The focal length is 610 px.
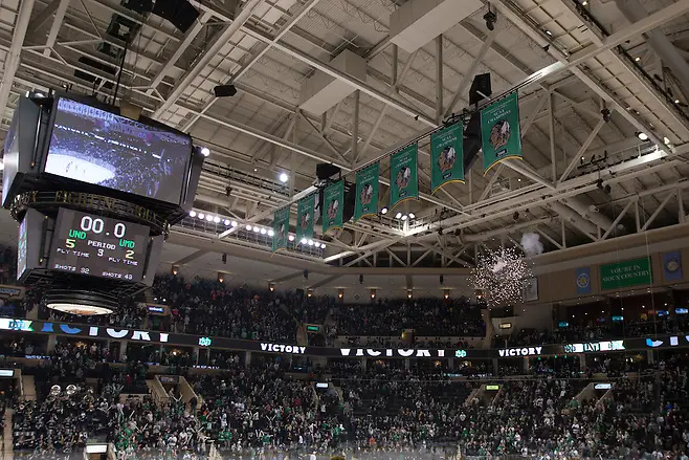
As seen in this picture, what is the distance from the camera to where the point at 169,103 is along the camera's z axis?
16.2m

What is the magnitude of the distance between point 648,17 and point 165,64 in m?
10.8

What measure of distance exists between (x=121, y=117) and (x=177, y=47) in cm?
588

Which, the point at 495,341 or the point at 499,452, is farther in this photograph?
the point at 495,341

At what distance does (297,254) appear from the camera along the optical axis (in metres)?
32.1

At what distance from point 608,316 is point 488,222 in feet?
36.5

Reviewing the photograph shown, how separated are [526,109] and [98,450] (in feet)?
61.4

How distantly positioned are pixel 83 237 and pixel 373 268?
28.6m

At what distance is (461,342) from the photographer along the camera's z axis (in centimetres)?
3994

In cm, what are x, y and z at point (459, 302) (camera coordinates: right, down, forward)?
(789, 497, 4181)

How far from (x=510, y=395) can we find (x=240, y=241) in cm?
1759

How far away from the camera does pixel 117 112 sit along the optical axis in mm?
10258

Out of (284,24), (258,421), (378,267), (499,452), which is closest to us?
(284,24)

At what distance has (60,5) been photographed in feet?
43.1

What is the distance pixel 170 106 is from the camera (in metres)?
16.5

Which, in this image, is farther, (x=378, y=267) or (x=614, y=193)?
(x=378, y=267)

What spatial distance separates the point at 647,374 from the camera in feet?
96.7

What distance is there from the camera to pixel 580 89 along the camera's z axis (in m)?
19.1

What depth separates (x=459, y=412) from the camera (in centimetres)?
3353

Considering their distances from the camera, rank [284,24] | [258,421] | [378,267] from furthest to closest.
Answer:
[378,267] → [258,421] → [284,24]

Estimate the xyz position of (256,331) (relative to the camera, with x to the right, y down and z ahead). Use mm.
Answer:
(-5483, 6294, 37656)

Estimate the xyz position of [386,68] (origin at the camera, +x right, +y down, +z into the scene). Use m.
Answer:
(1.29, -4.91, 18.52)
